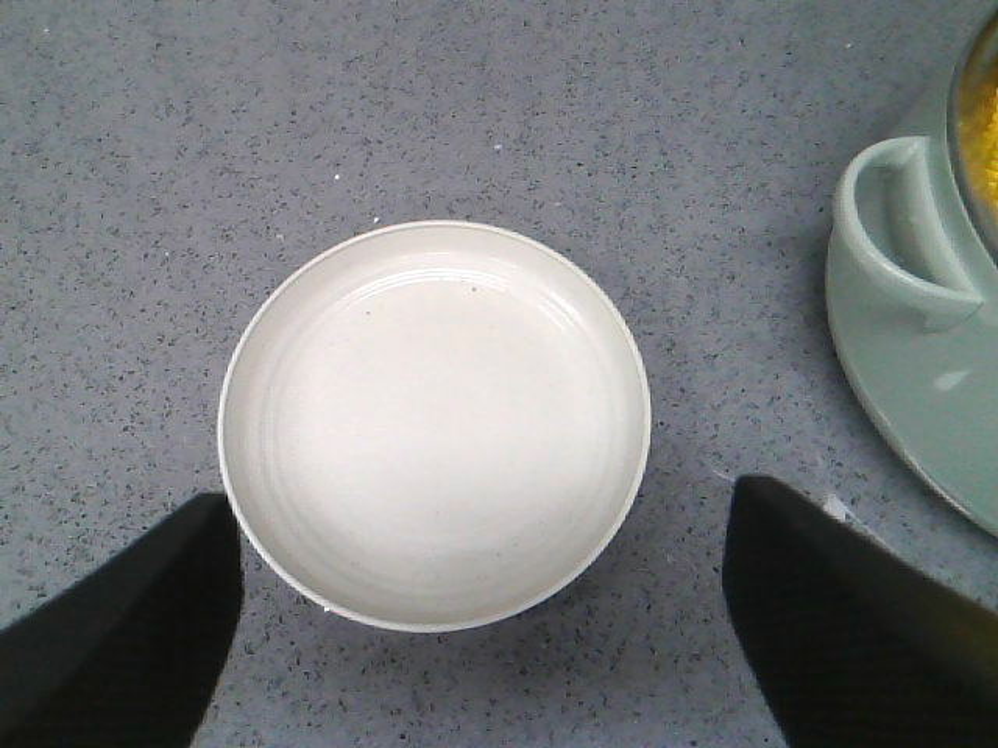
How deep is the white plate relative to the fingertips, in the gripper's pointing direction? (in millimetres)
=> Around 228 millimeters
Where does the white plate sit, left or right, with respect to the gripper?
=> Left
